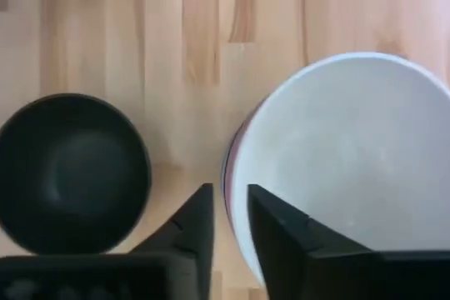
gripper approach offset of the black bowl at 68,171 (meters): 0.168
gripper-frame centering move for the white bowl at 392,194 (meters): right 0.124 / down 0.045
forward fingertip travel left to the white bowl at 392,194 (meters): 0.079
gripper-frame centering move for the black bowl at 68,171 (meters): left 0.165 / down 0.068
